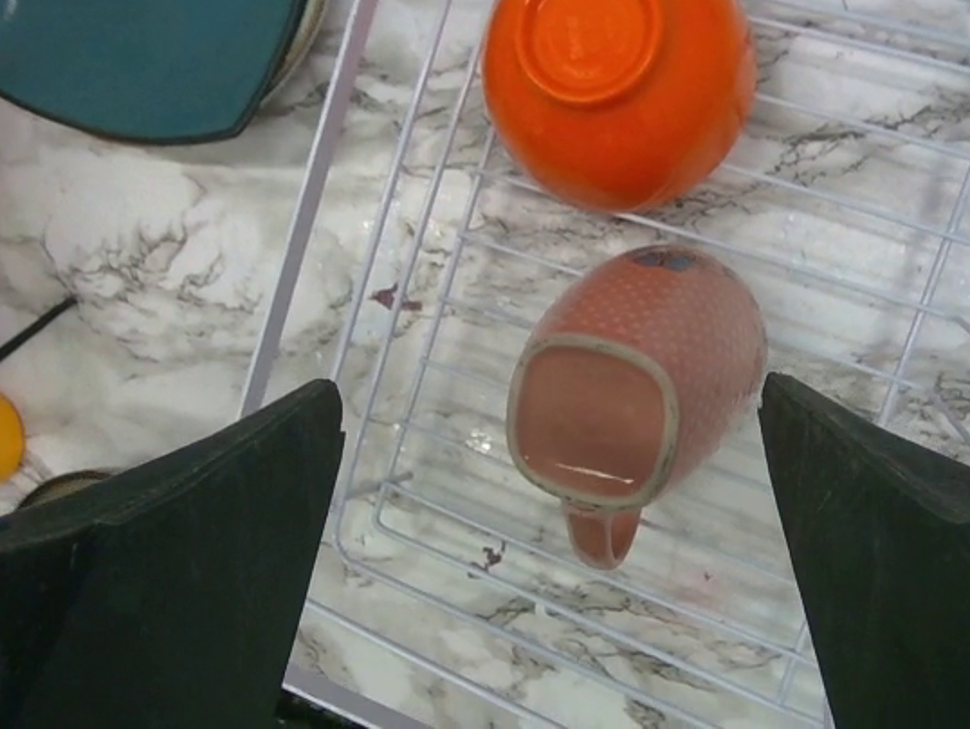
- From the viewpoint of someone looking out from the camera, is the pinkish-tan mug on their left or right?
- Right
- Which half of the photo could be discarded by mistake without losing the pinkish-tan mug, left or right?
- Left
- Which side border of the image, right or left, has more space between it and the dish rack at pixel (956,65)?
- Left
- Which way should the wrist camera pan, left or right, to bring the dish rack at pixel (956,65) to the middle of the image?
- Right
